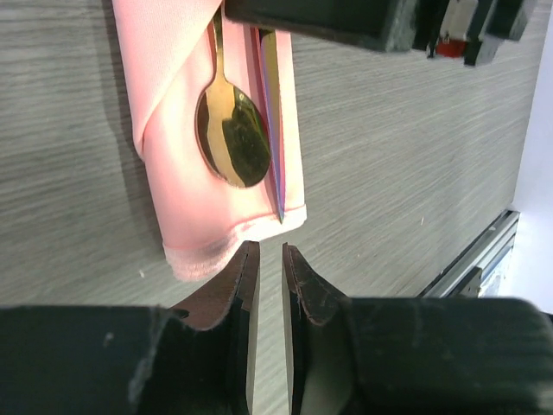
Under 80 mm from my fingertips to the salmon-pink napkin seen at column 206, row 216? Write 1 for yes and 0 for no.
1
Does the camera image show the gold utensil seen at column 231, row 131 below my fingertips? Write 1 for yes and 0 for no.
0
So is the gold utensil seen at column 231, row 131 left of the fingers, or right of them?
Left
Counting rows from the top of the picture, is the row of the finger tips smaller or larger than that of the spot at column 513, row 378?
Smaller
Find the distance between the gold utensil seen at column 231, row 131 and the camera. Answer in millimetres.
Approx. 150 mm
